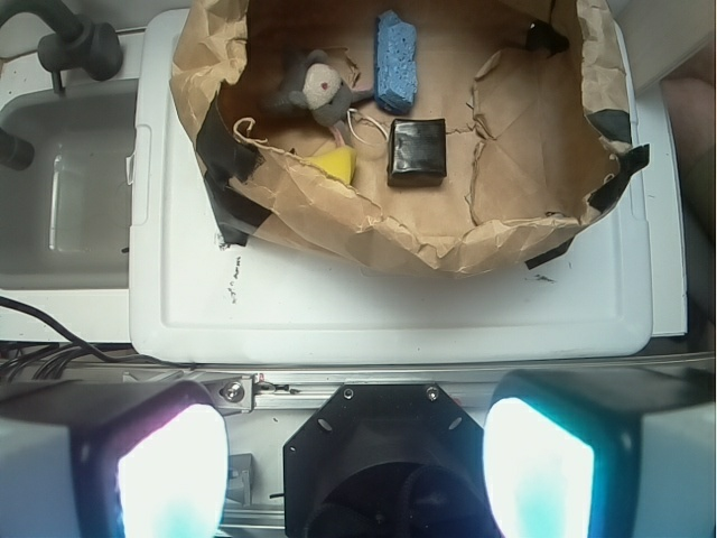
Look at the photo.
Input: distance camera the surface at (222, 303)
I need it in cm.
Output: About 29.0 cm from the camera.
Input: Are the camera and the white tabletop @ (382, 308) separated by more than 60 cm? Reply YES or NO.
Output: NO
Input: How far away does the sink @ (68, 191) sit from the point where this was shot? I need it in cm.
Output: That's 36.7 cm.
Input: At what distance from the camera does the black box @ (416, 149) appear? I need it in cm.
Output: Looks like 27.1 cm.
